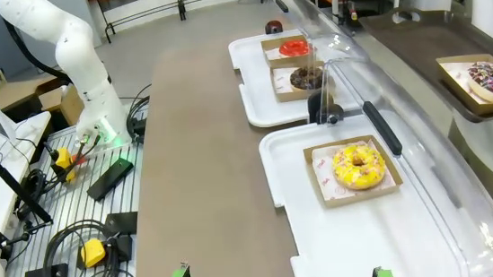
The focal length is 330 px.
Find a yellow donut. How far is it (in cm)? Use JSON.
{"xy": [359, 168], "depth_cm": 55.3}
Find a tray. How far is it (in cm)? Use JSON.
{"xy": [407, 241], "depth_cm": 48.1}
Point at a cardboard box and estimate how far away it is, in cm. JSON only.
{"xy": [363, 194], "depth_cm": 53.1}
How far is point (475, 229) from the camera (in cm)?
29.1
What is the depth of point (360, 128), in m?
0.638
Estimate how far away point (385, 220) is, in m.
0.511
